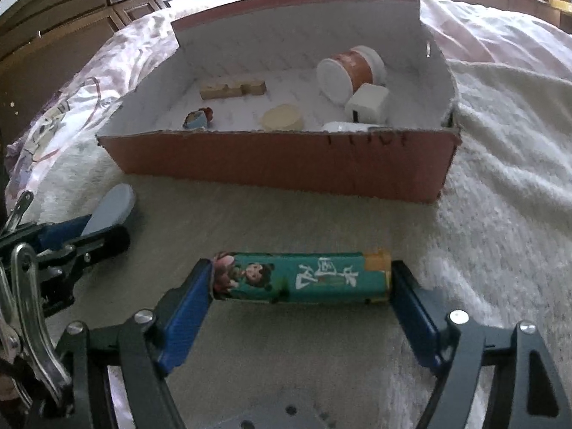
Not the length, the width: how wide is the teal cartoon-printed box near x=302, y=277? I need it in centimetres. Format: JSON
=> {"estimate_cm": 2.1}
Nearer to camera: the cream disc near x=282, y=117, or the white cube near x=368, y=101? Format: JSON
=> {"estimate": "white cube"}
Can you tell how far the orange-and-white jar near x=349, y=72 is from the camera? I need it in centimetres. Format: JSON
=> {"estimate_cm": 17.4}
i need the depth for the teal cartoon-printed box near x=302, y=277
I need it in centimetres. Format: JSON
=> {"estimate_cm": 10.5}
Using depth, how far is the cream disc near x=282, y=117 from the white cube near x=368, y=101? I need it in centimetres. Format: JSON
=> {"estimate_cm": 6.5}
